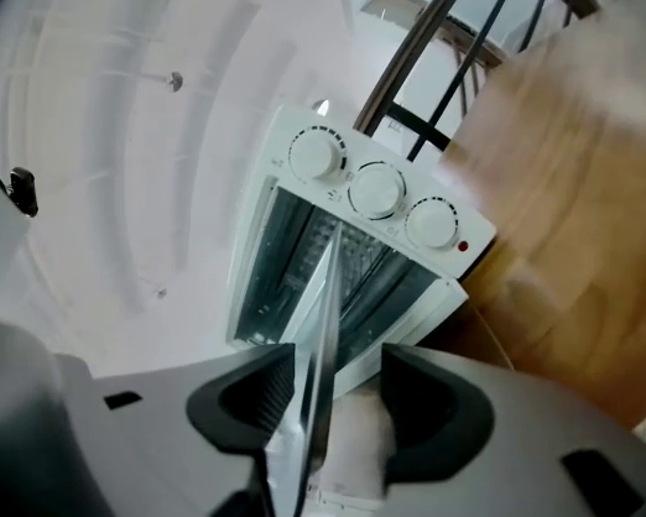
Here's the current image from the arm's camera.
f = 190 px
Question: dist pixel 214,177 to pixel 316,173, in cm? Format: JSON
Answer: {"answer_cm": 407.8}

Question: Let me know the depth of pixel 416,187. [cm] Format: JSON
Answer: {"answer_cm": 14.9}

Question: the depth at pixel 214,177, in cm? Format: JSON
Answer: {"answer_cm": 326.0}

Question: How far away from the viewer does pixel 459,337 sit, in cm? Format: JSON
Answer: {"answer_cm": 16.2}

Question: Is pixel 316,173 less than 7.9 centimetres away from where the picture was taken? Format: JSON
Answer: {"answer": false}

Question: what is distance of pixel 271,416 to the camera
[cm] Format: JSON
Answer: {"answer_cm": 7.8}

